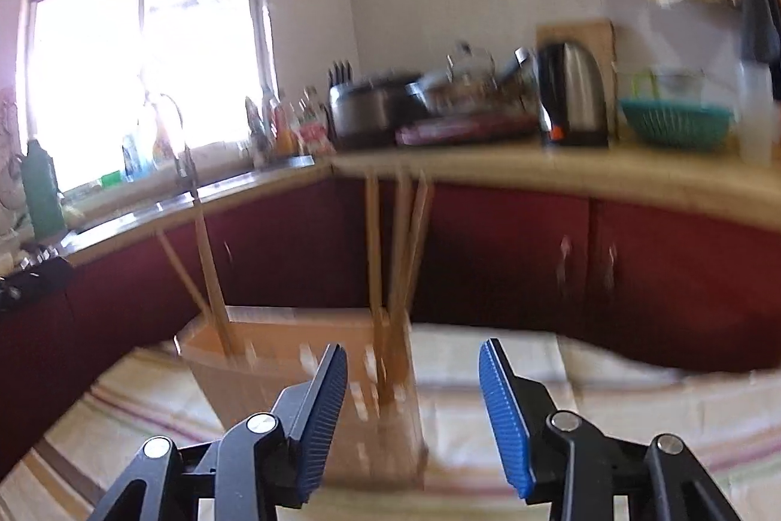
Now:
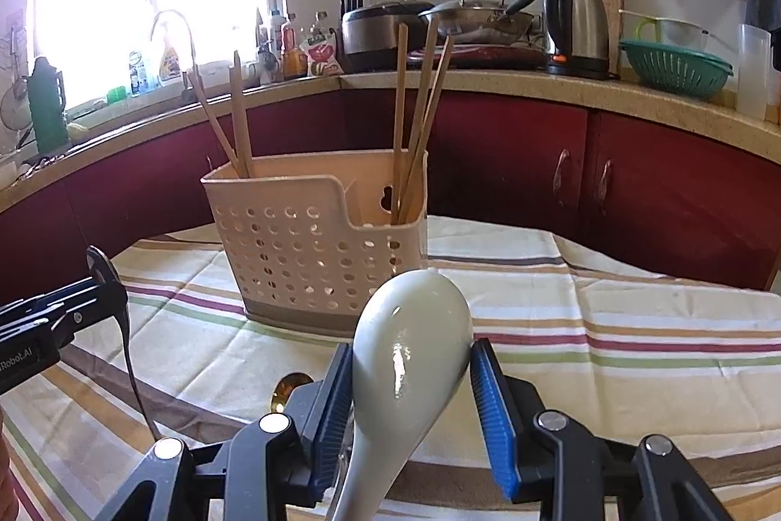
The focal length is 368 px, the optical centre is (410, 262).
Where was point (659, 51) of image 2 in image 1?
[658, 110]
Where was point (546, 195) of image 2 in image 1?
[550, 287]
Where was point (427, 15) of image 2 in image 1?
[415, 89]
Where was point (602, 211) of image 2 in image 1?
[610, 300]
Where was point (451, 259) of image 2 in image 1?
[449, 391]
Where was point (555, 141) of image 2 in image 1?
[556, 228]
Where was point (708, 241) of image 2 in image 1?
[721, 320]
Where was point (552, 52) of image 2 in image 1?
[548, 128]
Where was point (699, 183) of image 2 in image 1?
[710, 263]
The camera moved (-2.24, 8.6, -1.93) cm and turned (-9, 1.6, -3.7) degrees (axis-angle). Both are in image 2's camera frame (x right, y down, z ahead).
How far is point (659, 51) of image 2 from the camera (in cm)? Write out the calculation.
In image 1: (658, 110)
Lens distortion: too large to triangulate
Depth ≈ 54.8 cm
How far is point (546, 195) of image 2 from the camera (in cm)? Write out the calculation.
In image 1: (550, 287)
Lens distortion: too large to triangulate
Depth ≈ 62.9 cm
